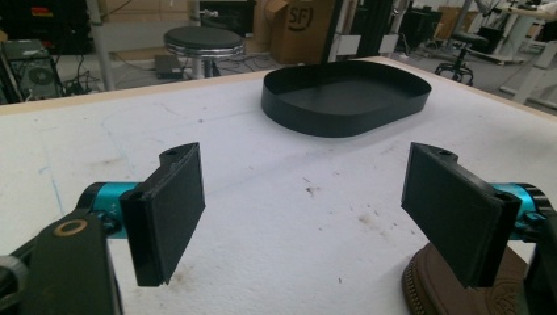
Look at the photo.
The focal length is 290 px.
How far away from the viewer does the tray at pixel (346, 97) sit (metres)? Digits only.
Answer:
0.439
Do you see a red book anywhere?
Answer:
No
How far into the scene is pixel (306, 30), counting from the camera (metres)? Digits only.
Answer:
2.461
